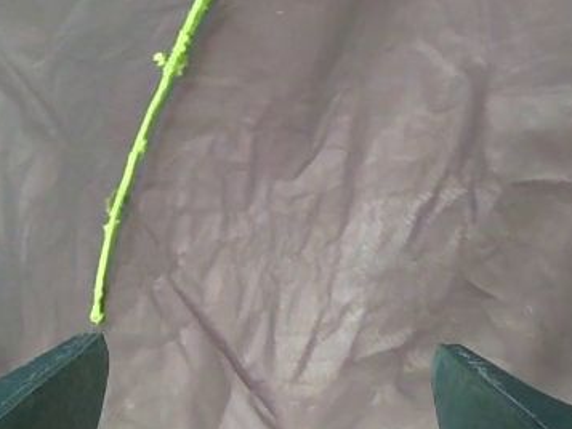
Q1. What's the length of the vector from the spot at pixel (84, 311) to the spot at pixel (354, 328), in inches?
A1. It comes to 7 inches.

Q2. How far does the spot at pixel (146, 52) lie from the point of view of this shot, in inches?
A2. 14 inches, roughly.

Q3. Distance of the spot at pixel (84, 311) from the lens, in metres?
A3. Roughly 0.37 metres.

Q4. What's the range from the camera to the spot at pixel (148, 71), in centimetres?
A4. About 36 centimetres.

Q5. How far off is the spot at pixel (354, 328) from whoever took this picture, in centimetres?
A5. That's 28 centimetres.

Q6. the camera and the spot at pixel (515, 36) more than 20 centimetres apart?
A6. yes

